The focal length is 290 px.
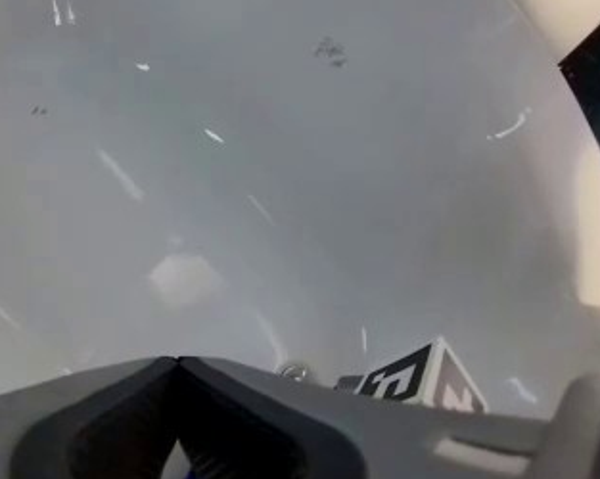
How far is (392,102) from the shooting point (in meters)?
0.346

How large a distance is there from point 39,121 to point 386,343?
0.595 meters

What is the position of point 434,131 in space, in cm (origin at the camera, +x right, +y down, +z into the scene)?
(16.4, -12.2, 34.6)

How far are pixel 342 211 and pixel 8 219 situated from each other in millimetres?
433

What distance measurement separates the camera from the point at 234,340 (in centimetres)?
36.7

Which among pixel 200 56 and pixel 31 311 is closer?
pixel 31 311

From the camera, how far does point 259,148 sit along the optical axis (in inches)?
15.29

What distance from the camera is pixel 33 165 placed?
24.9 centimetres

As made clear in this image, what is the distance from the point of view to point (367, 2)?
289 millimetres

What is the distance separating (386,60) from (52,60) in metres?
0.450

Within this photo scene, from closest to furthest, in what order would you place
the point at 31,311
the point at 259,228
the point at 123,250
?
the point at 31,311
the point at 123,250
the point at 259,228

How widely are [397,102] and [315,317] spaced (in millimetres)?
302

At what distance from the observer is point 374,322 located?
0.447 m

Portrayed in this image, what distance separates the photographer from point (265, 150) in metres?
0.389

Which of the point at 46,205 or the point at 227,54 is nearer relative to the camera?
the point at 46,205

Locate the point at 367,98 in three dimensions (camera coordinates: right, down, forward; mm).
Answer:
(90, -167, 350)

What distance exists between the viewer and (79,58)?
285 mm

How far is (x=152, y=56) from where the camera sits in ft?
1.074

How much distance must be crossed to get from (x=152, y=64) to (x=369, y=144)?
1.040 feet

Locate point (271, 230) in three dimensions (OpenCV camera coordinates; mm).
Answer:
(-39, -12, 414)

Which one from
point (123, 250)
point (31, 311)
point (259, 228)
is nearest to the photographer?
point (31, 311)

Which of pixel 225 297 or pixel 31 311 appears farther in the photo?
pixel 225 297

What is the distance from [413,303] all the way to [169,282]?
0.343m
